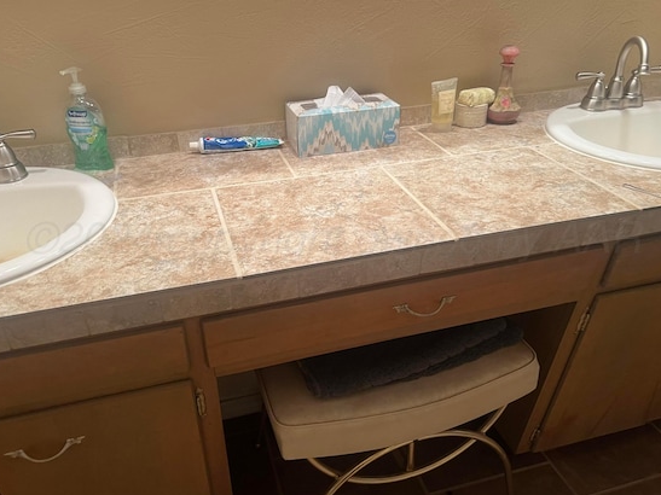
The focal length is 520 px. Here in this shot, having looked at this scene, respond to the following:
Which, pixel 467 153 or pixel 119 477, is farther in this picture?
pixel 467 153

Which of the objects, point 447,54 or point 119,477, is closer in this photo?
point 119,477

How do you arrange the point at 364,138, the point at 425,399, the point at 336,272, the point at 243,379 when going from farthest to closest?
the point at 243,379 > the point at 364,138 > the point at 425,399 > the point at 336,272

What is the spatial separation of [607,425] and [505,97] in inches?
32.8

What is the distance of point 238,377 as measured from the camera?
141 centimetres

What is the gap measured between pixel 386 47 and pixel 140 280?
0.75 m

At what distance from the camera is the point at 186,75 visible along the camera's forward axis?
1.03 meters

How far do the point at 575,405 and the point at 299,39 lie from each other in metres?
1.01

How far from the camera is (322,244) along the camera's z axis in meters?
0.76

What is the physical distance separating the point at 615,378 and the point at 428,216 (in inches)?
26.0

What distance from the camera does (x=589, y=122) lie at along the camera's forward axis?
122 centimetres

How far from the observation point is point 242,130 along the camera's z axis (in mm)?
1120

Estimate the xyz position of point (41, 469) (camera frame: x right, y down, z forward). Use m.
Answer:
(-0.43, 0.33, 0.78)

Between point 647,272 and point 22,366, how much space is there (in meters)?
1.03

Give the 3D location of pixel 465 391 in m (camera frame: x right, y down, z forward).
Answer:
(0.24, 0.26, 0.93)

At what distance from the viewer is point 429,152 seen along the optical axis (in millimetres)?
1079

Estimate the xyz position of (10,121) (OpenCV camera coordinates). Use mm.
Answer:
(-607, -240, 979)

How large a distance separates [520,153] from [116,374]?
85cm

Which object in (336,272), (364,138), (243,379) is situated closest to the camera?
(336,272)

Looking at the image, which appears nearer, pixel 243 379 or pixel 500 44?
pixel 500 44

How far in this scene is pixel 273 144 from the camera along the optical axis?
43.1 inches

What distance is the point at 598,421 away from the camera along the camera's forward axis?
124 cm

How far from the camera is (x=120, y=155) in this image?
3.51 ft
